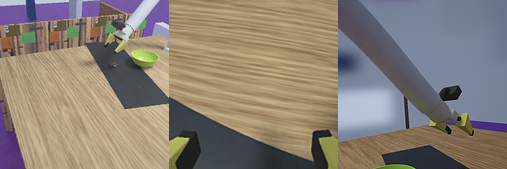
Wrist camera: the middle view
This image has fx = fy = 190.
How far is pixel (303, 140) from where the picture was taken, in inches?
It's 8.7 inches away.

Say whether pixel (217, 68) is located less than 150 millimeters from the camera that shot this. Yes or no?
no

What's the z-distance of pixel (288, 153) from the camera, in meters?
Its depth is about 0.212 meters.

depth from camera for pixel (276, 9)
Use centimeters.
Depth: 36.5 centimeters.

